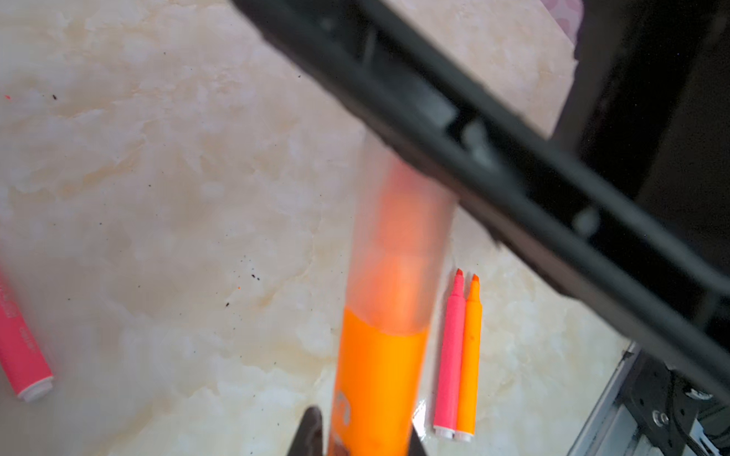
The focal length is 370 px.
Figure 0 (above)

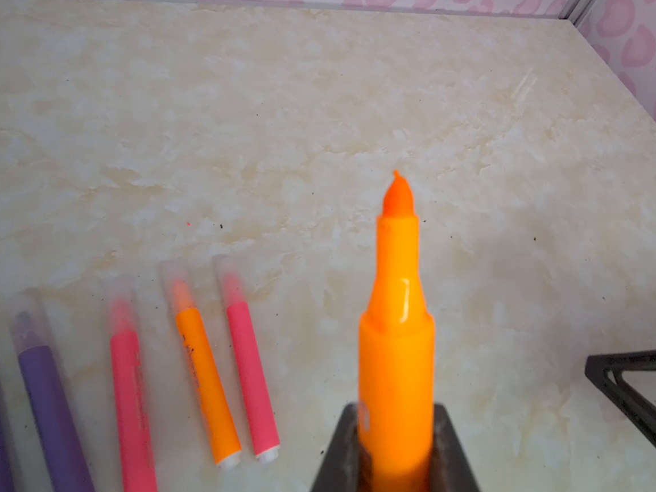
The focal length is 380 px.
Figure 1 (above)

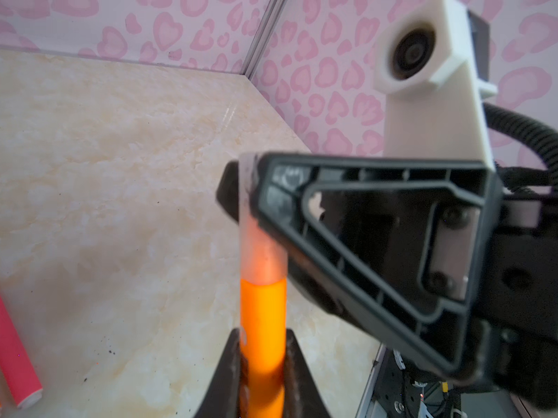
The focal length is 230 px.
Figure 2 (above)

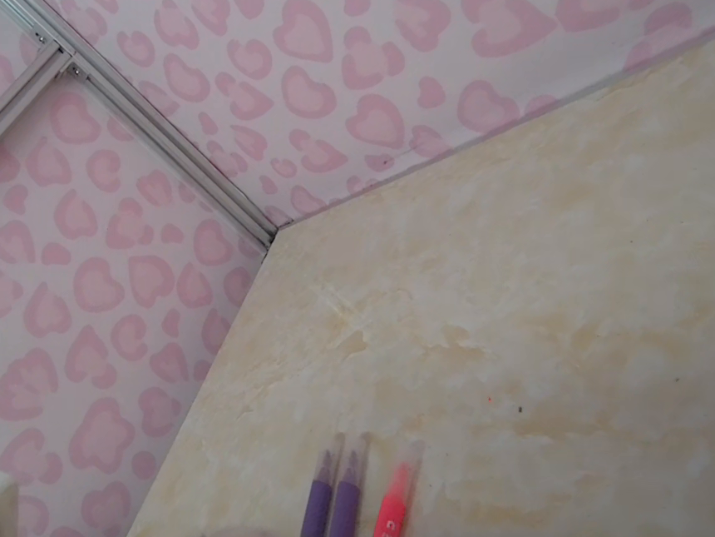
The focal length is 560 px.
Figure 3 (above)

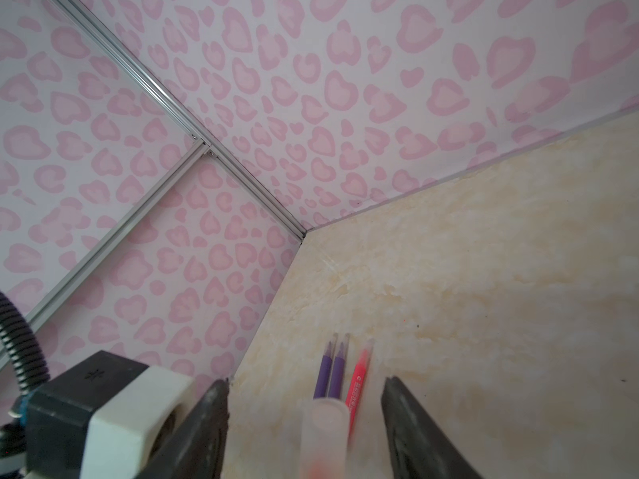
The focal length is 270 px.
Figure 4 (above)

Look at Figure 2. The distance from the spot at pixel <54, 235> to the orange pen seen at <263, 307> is 12 in.
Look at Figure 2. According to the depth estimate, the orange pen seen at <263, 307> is 3 in from the camera.
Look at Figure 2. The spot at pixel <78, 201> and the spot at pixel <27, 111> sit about 6 in from each other.
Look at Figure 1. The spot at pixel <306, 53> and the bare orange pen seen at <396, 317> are 18 in apart.
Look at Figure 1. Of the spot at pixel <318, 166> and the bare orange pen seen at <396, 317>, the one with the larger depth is the spot at pixel <318, 166>.
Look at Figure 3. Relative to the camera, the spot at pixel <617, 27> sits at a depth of 21 in.
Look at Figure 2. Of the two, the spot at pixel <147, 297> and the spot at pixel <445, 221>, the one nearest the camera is the spot at pixel <445, 221>.
